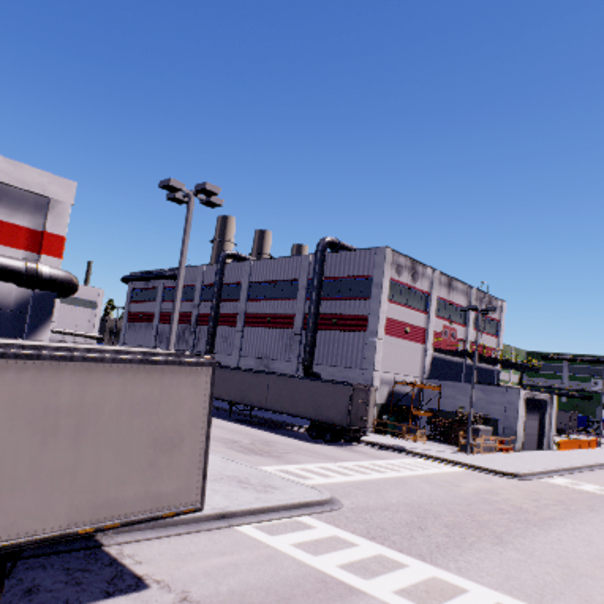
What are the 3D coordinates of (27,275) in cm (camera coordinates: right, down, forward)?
(-1067, -98, 1862)

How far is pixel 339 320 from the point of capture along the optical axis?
144 ft

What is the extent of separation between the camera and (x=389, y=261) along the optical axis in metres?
42.3

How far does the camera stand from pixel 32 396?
6769 millimetres

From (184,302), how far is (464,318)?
31.0 meters

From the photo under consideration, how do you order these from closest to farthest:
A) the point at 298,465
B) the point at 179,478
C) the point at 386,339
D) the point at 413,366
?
1. the point at 179,478
2. the point at 298,465
3. the point at 386,339
4. the point at 413,366

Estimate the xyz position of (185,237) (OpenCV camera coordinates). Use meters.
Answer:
(-4.18, -2.23, 17.70)

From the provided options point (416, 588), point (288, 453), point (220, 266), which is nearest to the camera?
point (416, 588)

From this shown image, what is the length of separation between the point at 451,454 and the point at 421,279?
57.9 ft

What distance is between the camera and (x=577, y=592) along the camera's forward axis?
12.2m

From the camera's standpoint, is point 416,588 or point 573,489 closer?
point 416,588

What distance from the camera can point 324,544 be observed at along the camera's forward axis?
1261 centimetres

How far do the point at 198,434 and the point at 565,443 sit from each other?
49834 millimetres

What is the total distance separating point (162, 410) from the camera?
8383 mm

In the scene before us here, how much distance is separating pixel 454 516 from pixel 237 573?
406 inches

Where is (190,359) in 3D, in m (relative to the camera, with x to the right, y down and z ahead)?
(-2.02, 1.05, 8.84)

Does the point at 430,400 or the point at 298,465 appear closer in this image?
the point at 298,465

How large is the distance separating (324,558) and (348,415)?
2042 cm

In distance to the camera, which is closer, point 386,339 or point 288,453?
point 288,453

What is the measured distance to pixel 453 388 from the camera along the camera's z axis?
44.7 metres

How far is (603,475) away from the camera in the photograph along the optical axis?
119 feet

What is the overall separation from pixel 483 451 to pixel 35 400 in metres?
35.3

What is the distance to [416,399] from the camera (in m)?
45.9
